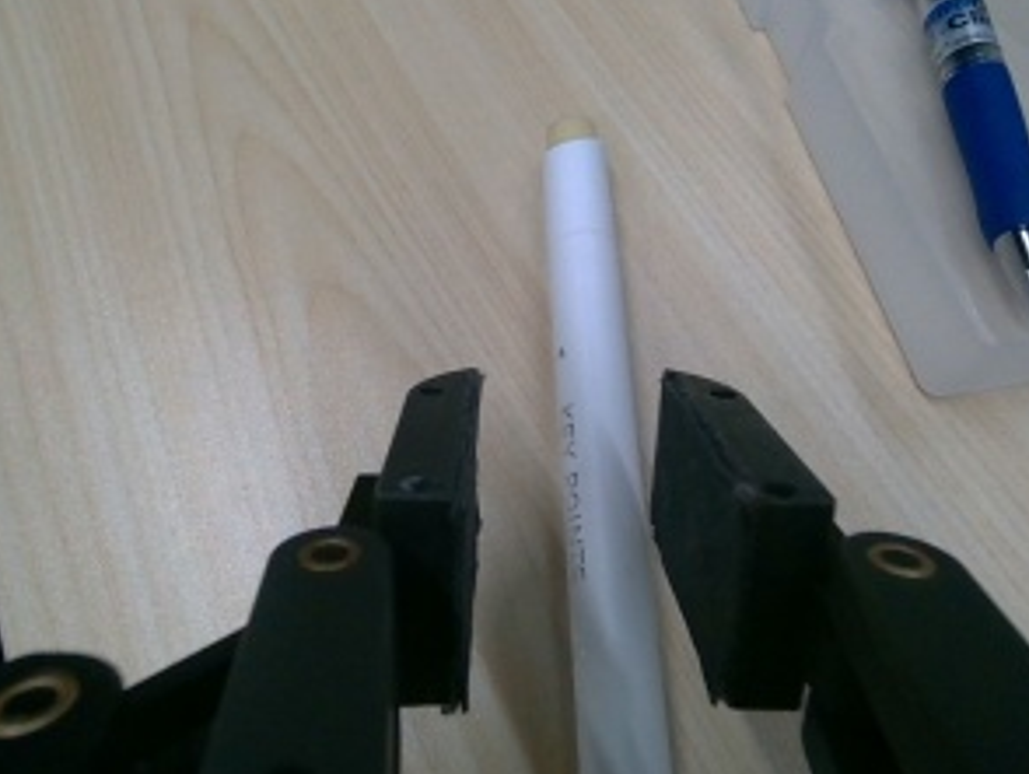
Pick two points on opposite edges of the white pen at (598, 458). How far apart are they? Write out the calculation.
Physical span ≈ 1.3 cm
Edge pixels: (563, 461), (640, 455)
Span in the image = √((640 − 563)² + (461 − 455)²) = 77 px
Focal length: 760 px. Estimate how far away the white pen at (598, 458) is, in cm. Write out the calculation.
Distance from the camera = focal length × physical span ÷ span in the image = 760 × 1.3 ÷ 77 = 12.8 cm
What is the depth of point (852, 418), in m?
0.132
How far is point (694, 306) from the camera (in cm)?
14.2
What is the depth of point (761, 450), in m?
0.077
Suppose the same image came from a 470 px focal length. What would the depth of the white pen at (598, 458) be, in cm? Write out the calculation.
Distance from the camera = focal length × physical span ÷ span in the image = 470 × 1.3 ÷ 77 = 7.9 cm
